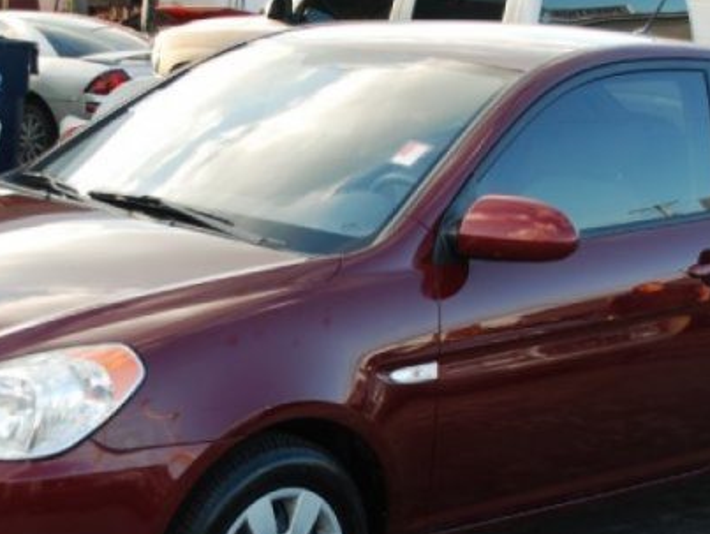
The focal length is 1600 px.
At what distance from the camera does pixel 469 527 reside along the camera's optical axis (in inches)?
173

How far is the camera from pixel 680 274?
4833mm

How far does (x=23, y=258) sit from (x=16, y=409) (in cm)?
69

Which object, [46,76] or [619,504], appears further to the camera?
[46,76]

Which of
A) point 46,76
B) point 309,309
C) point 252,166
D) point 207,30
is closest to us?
point 309,309

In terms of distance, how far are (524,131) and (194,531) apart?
1.59 metres

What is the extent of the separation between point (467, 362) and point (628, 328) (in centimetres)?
66

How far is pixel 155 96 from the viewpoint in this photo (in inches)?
208

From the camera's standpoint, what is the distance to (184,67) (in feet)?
18.2

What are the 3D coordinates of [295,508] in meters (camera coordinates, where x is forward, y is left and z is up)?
(3.86, 0.15, -0.59)

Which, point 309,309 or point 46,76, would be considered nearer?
point 309,309

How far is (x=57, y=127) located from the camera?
14106 mm

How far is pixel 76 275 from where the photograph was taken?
3.95 metres

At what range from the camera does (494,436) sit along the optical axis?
434 cm

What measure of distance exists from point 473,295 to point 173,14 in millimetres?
16072

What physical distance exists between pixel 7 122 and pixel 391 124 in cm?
739

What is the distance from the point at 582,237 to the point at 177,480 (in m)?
1.59

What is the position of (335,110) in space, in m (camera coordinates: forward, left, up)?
(4.71, 0.06, 0.46)

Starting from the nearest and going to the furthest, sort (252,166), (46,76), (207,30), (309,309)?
(309,309)
(252,166)
(207,30)
(46,76)

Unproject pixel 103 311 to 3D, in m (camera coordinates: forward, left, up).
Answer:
(3.73, 0.59, -0.10)

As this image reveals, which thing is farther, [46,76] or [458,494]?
[46,76]

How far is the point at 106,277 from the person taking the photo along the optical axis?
3.93 meters

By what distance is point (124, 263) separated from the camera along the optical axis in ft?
13.2
